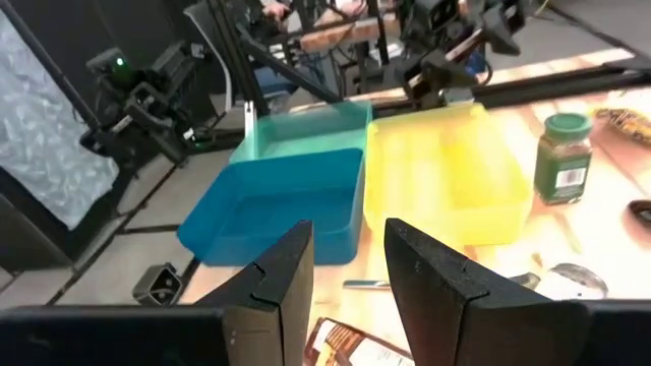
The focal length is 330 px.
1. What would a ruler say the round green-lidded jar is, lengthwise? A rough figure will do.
Approx. 11 cm
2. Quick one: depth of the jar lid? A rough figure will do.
Approx. 36 cm
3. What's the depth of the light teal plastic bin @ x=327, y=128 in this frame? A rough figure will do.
Approx. 72 cm
